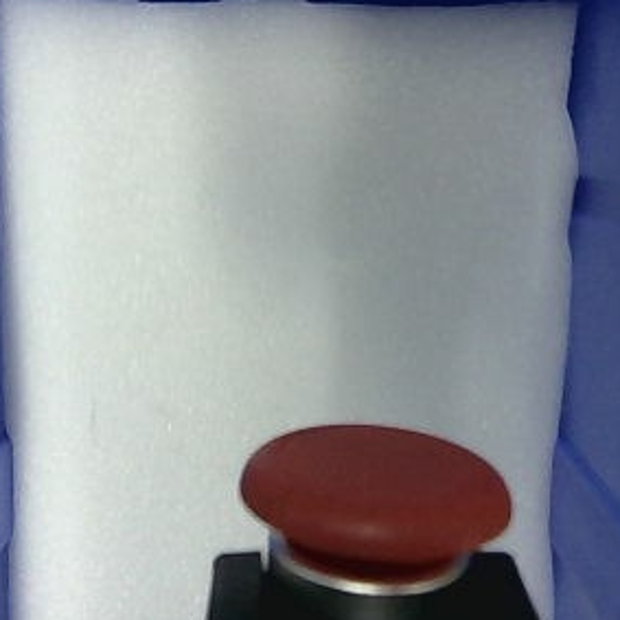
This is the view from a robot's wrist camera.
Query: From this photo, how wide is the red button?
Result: roughly 1.5 in
